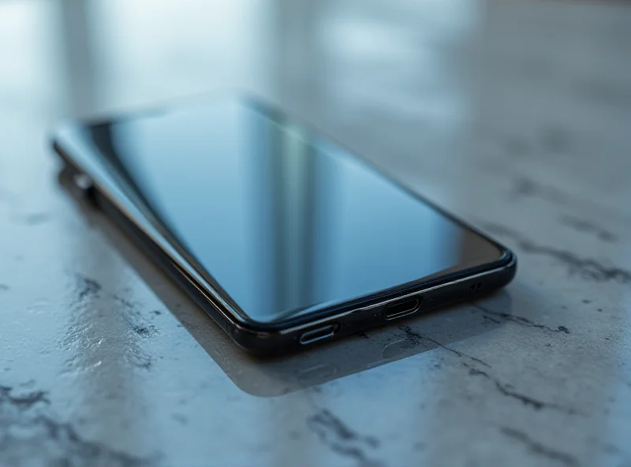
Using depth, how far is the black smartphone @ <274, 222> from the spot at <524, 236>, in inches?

2.7 inches

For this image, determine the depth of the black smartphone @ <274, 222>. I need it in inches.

12.8 inches

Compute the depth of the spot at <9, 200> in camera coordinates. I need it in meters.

0.363 meters

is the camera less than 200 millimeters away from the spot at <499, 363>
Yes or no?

no

